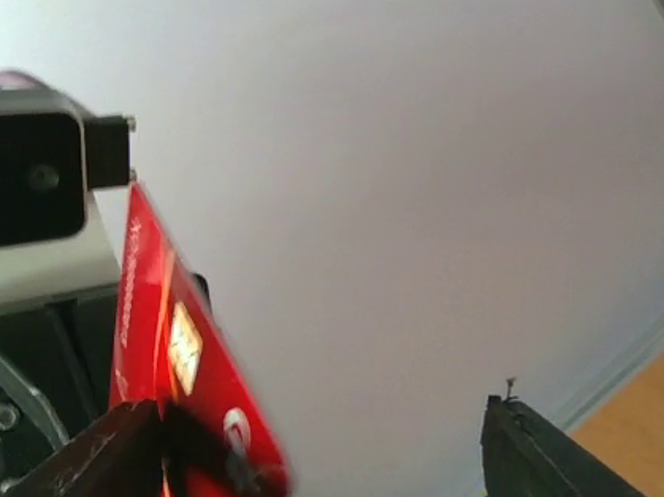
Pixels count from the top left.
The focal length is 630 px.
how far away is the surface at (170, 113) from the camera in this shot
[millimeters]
608 millimeters
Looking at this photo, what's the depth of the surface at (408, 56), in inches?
25.5 inches
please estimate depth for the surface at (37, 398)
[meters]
0.143 meters
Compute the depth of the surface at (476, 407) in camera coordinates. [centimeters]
80.3 centimeters
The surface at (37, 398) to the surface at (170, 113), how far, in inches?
19.8 inches
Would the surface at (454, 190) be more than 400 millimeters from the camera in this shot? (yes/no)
yes
